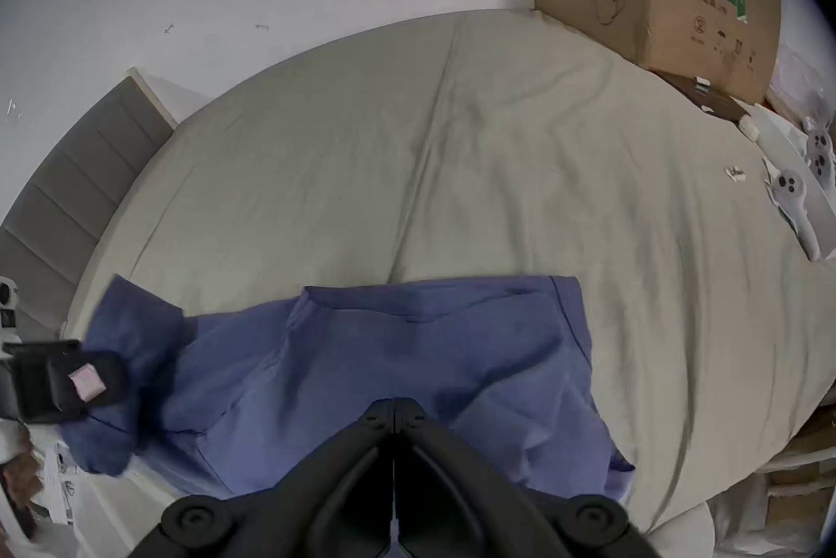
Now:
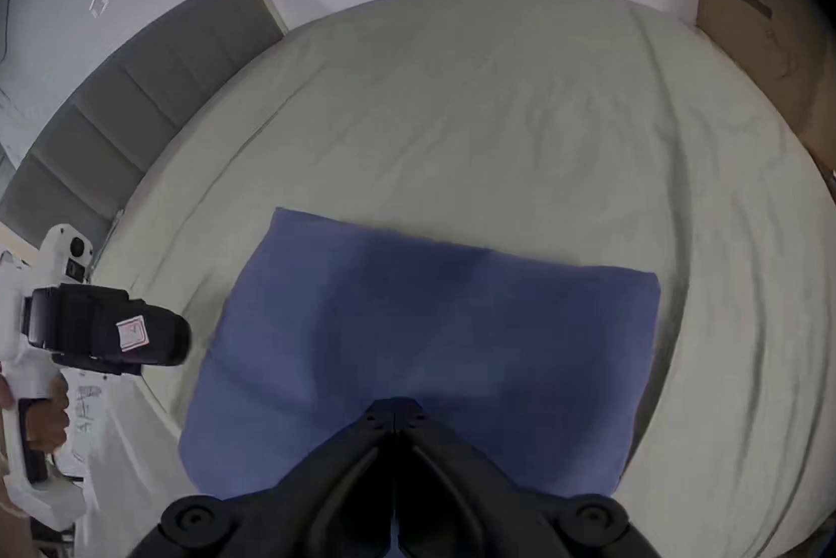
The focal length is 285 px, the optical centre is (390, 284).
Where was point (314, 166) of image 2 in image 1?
[179, 264]
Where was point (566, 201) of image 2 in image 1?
[310, 244]
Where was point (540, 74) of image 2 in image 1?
[326, 136]
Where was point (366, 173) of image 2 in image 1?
[204, 262]
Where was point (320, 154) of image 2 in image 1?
[182, 254]
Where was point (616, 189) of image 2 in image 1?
[352, 218]
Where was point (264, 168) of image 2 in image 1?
[153, 270]
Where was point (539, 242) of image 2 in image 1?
[288, 281]
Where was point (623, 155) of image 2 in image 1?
[366, 185]
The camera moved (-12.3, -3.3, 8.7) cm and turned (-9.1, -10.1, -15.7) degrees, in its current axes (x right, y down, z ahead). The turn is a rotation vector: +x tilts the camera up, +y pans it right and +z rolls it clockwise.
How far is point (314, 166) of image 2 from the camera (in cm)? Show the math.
In image 1: (179, 264)
Lens distortion: too large to triangulate
Depth ≈ 24.8 cm
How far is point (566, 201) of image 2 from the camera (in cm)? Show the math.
In image 1: (310, 244)
Lens distortion: too large to triangulate
Depth ≈ 15.6 cm
